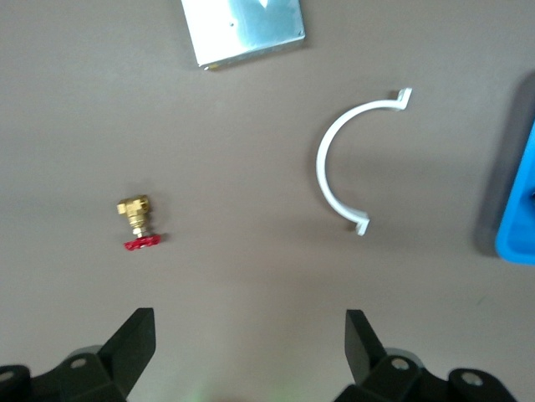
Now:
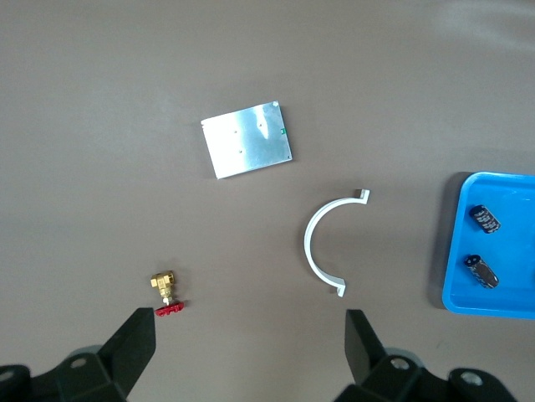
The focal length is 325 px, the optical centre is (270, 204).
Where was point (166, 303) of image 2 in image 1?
[138, 235]
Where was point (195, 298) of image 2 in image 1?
[175, 231]
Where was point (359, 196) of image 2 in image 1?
[395, 98]
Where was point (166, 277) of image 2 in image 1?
[137, 202]
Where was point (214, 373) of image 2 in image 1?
[200, 323]
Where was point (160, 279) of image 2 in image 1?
[130, 204]
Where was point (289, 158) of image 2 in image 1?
[301, 36]
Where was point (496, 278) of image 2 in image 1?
out of view
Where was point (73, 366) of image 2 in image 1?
on the gripper
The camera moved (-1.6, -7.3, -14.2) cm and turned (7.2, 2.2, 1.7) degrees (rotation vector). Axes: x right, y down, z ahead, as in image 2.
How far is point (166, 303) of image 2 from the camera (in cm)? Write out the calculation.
In image 1: (138, 235)
Lens distortion: small
Corrected for the turn = (138, 235) rotated by (-7.2, -2.2, -1.7) degrees = (122, 282)
Parallax in x = 122 - 166 = -44 px
Pixels from centre = 122 - 270 = -148 px
Depth = (focal length * move right - pixels from centre * move ahead) / parallax = (325 * (-1.6) - (-148) * (-14.2)) / (-44) = (-520 - 2101.6) / (-44) = -2621.6 / (-44) = 59.6 cm
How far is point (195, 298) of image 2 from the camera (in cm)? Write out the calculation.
In image 1: (175, 231)
Lens distortion: small
Corrected for the turn = (175, 231) rotated by (-7.2, -2.2, -1.7) degrees = (161, 276)
Parallax in x = 161 - 195 = -34 px
Pixels from centre = 161 - 270 = -109 px
Depth = (focal length * move right - pixels from centre * move ahead) / parallax = (325 * (-1.6) - (-109) * (-14.2)) / (-34) = (-520 - 1547.8) / (-34) = -2067.8 / (-34) = 60.8 cm
